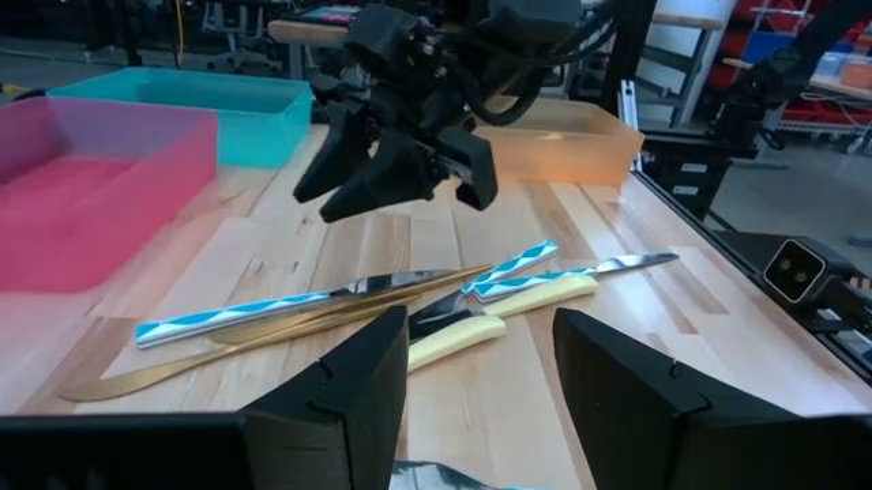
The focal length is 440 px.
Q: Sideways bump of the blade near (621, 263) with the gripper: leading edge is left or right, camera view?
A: right
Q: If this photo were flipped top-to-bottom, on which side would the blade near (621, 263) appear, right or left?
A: right
